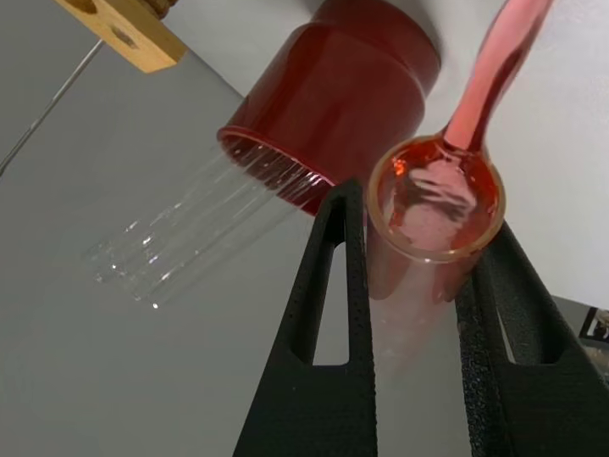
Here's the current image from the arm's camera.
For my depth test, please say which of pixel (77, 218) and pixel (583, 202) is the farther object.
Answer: My answer is pixel (77, 218).
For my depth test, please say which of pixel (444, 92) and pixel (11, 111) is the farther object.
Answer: My answer is pixel (11, 111).
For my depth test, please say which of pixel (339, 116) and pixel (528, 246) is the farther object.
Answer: My answer is pixel (528, 246).
